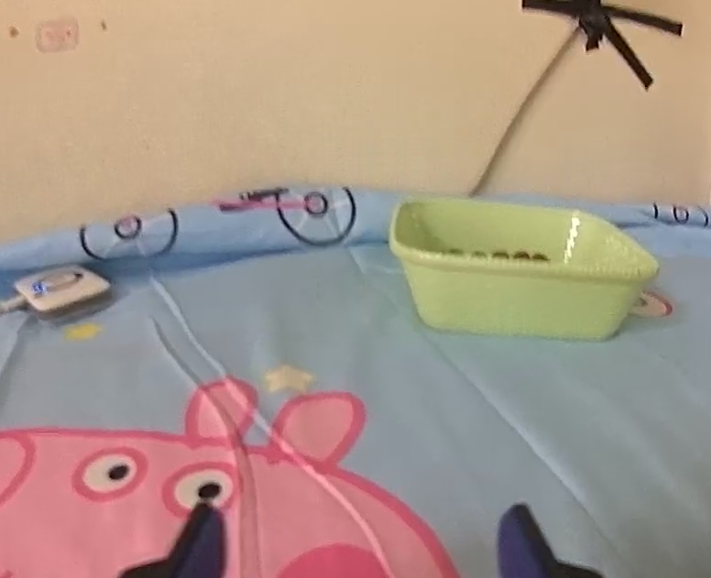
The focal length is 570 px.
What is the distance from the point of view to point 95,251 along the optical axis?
1.391 feet

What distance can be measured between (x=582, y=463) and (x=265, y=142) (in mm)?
370

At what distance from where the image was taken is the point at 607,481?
0.716ft

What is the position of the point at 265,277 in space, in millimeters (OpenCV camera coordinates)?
(-68, -10, 426)

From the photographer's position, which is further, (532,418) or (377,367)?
(377,367)

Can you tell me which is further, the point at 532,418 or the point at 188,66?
the point at 188,66

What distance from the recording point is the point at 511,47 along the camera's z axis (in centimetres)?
51.2

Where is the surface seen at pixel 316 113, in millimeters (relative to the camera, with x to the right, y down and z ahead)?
(-34, -156, 483)

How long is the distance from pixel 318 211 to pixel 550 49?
29.7 cm

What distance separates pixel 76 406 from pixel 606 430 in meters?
0.271

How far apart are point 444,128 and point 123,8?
0.310 metres

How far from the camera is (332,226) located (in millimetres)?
482

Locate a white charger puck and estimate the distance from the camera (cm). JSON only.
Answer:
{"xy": [61, 289], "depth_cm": 38.5}

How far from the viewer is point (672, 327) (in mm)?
373

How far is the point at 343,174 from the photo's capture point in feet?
1.680

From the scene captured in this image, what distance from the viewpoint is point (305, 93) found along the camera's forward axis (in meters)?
0.474

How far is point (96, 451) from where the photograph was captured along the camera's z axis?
0.233m

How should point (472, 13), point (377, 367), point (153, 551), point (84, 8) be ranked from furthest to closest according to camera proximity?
point (472, 13) > point (84, 8) > point (377, 367) > point (153, 551)

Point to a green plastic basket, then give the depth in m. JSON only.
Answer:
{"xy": [522, 282], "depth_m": 0.324}
